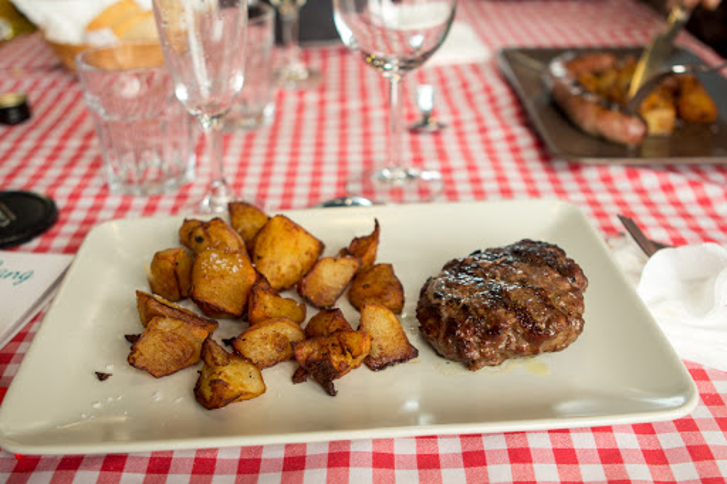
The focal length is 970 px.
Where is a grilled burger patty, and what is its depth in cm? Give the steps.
Location: (503, 304)
Opposite edges: (419, 322), (587, 286)
Apparent size = √((587 - 419)² + (322 - 286)²) = 172 px
True size ≈ 9.0 cm
Depth = focal length · true size / apparent size = 970 · 9.0 / 172 = 50.8 cm
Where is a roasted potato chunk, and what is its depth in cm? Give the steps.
Location: (166, 347)
Opposite edges: (128, 361), (208, 332)
Apparent size = √((208 - 128)² + (361 - 332)²) = 85 px
True size ≈ 4.3 cm
Depth = focal length · true size / apparent size = 970 · 4.3 / 85 = 49.1 cm
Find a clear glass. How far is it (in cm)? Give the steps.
Location: (137, 119)
Opposite edges: (111, 46), (164, 192)
Apparent size = √((164 - 111)² + (192 - 46)²) = 155 px
True size ≈ 11.1 cm
Depth = focal length · true size / apparent size = 970 · 11.1 / 155 = 69.5 cm
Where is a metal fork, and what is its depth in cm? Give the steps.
Location: (641, 237)
Opposite edges: (618, 216), (656, 250)
Apparent size = √((656 - 618)² + (250 - 216)²) = 51 px
True size ≈ 3.2 cm
Depth = focal length · true size / apparent size = 970 · 3.2 / 51 = 60.9 cm
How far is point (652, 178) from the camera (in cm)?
70.5
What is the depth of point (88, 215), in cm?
67.8
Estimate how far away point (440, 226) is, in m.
0.607
